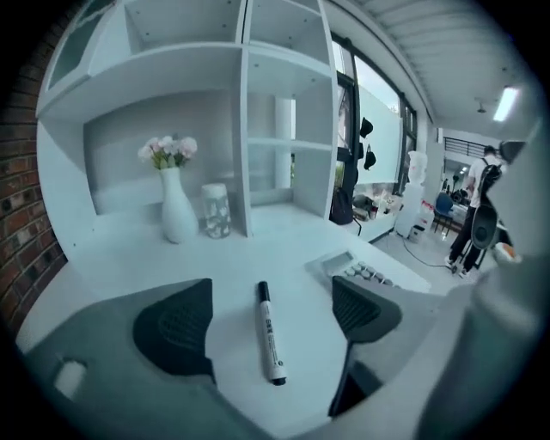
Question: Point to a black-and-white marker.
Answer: (270, 333)

